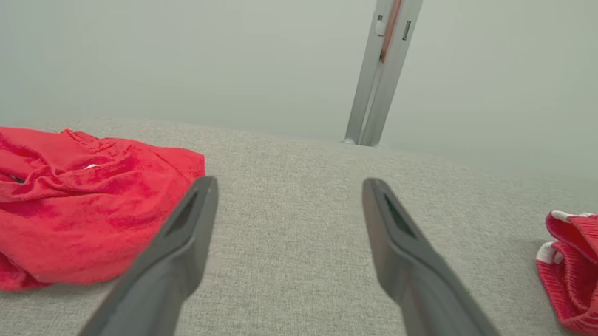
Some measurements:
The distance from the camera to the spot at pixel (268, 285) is 0.247m.
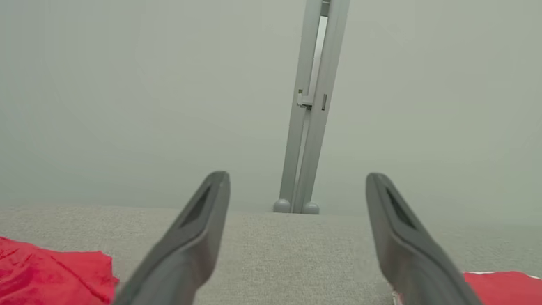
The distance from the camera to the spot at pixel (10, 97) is 0.675m.
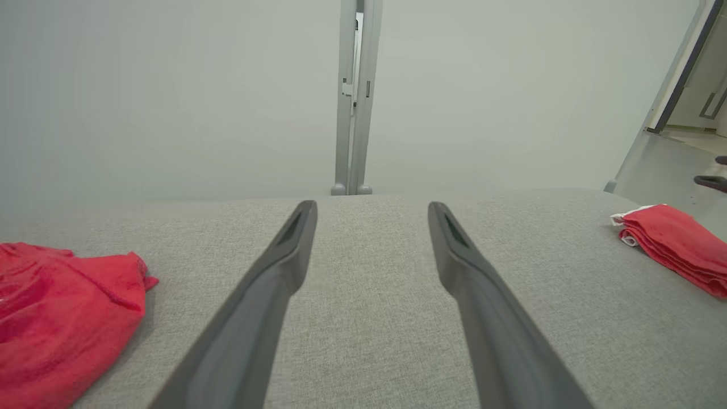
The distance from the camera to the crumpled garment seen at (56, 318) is 0.159m.
